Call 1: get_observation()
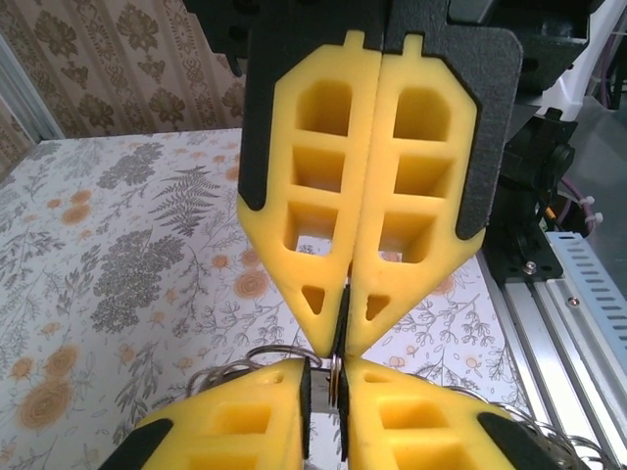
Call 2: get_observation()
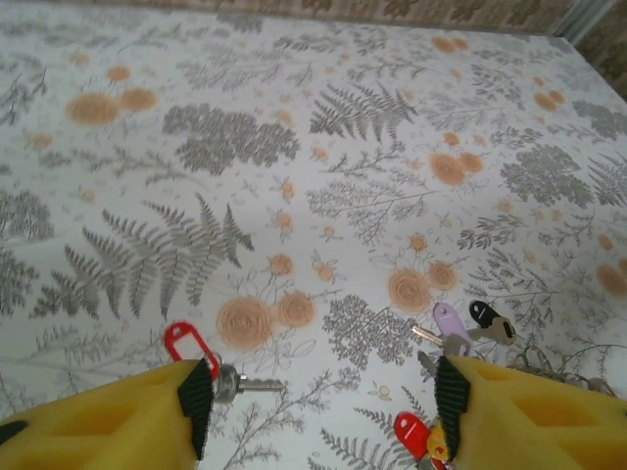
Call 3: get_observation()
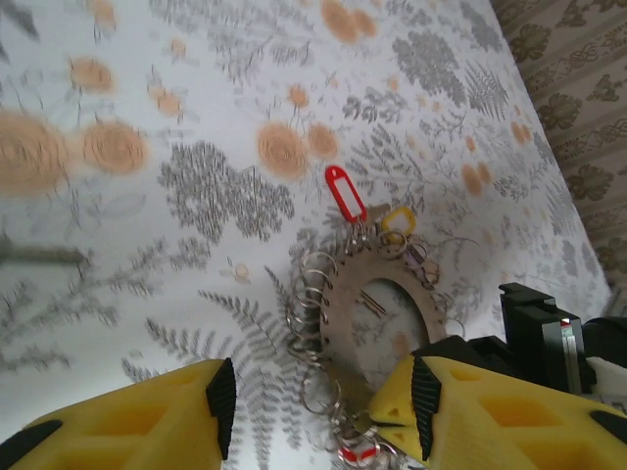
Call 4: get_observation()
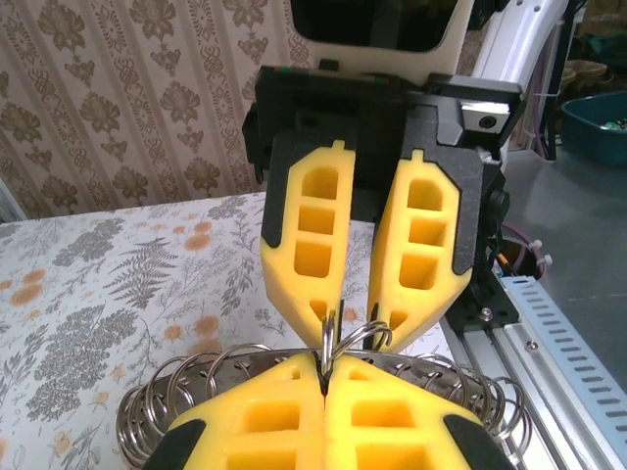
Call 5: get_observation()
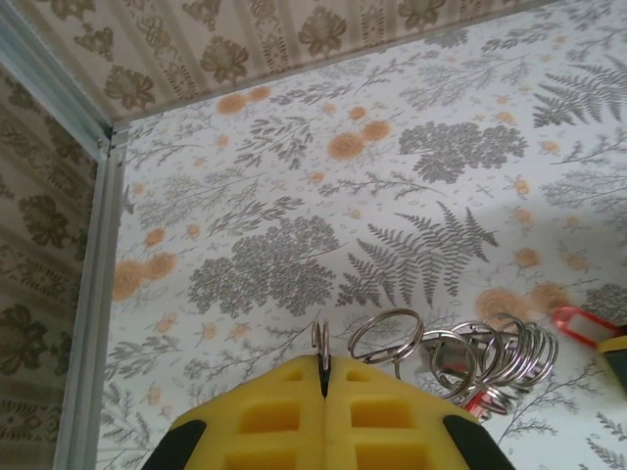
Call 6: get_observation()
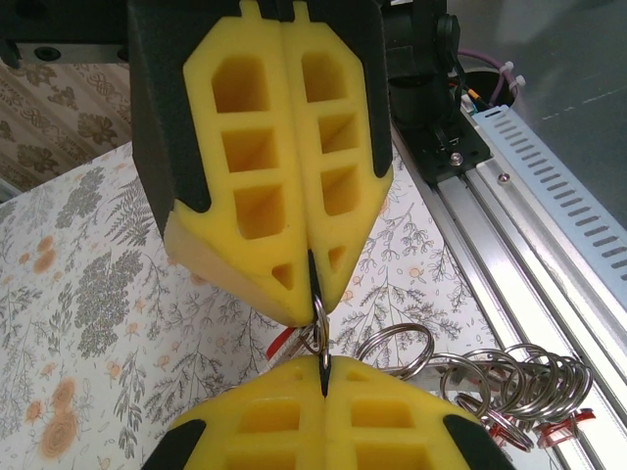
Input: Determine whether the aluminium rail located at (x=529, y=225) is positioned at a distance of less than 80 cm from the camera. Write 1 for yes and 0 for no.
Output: 1
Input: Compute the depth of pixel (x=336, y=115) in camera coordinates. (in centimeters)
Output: 8.2 cm
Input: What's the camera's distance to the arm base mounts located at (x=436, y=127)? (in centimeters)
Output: 41.0 cm
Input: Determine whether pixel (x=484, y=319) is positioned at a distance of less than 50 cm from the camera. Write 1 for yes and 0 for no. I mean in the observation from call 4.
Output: 1
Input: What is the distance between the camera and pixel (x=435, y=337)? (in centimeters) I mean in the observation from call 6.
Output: 31.1 cm
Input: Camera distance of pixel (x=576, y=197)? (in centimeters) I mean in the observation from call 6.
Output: 33.4 cm
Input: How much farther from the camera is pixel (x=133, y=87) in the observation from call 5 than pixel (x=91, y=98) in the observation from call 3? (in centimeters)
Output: 35.1 cm
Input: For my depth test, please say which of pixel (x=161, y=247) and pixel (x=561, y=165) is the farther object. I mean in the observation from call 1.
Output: Pixel (x=161, y=247)
